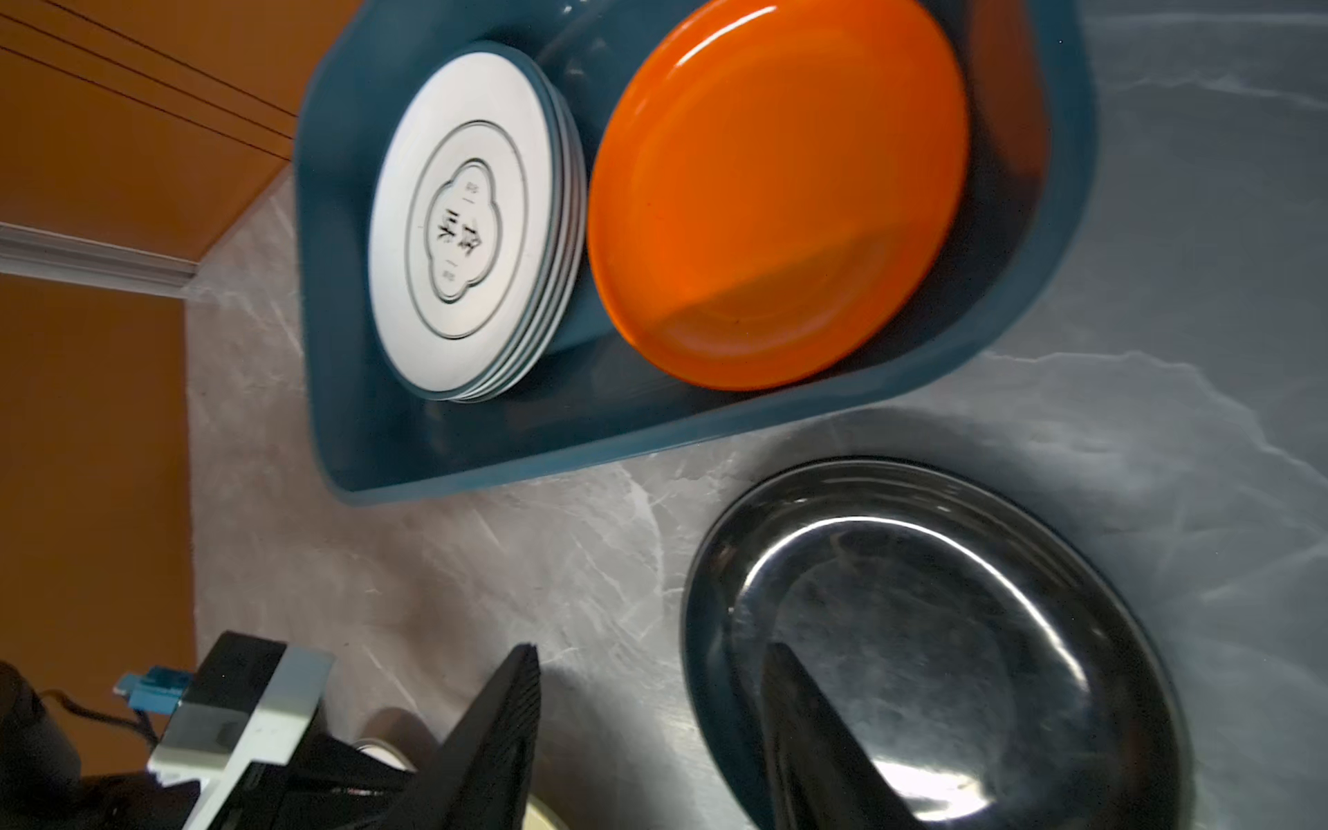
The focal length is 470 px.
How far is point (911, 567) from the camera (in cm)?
16.2
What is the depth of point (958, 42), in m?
0.16
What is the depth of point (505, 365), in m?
0.23
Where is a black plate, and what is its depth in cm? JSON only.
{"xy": [975, 652], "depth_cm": 15.2}
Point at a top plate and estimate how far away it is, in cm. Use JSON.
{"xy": [781, 165], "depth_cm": 19.0}
